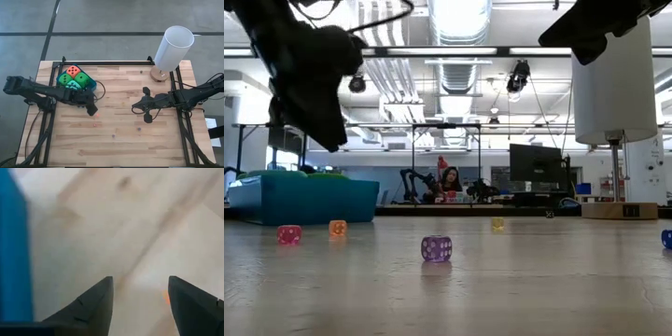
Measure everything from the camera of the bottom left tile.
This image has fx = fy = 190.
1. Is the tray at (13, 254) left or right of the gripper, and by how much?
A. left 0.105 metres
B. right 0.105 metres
A.
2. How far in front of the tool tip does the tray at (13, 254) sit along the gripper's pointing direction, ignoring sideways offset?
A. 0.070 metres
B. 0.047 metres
B.
